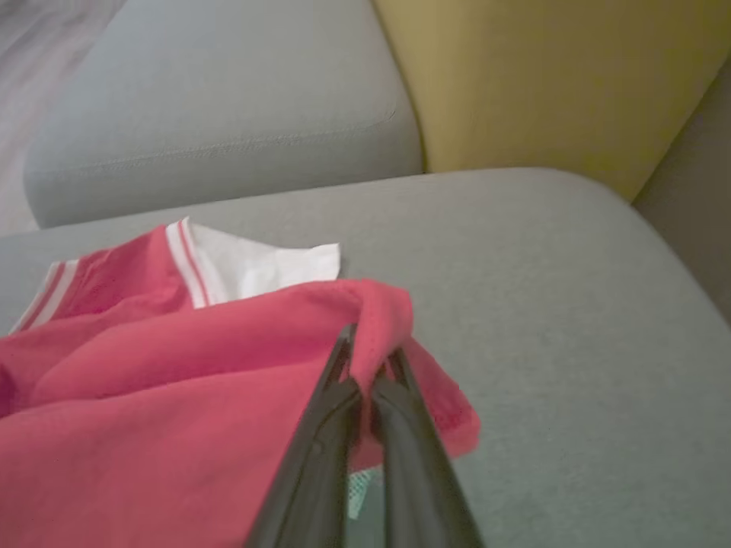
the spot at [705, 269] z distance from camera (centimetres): 47.8
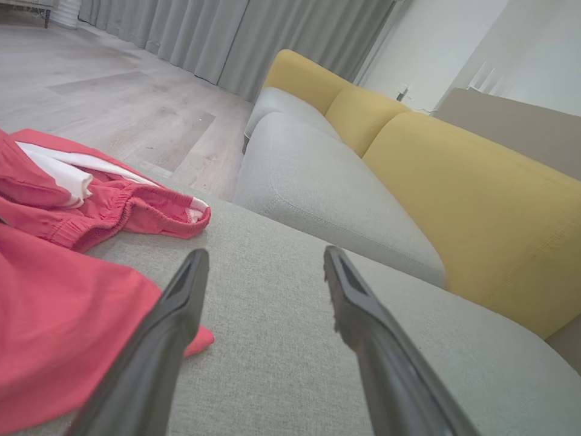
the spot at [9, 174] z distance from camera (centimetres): 18.9
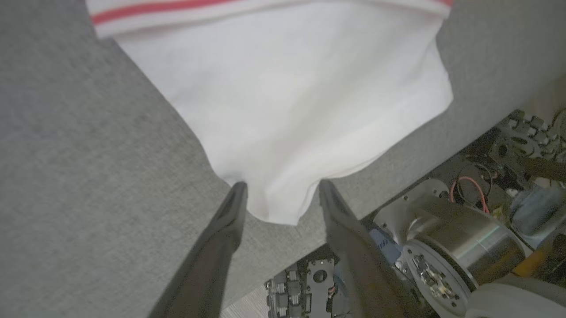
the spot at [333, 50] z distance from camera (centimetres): 10.7
